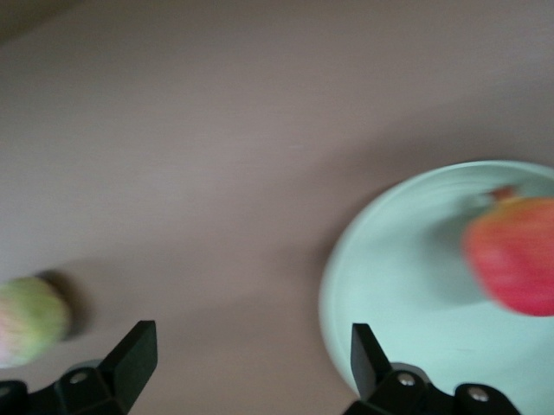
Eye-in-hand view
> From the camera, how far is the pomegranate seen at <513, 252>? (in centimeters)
about 21.9 cm
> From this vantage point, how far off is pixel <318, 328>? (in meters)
about 0.307 m
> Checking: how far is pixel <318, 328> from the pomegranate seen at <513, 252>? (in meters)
about 0.168 m
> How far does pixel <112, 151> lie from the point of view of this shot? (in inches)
about 12.2 in
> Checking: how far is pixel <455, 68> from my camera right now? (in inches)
about 10.1 in
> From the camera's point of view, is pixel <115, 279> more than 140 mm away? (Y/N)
Y
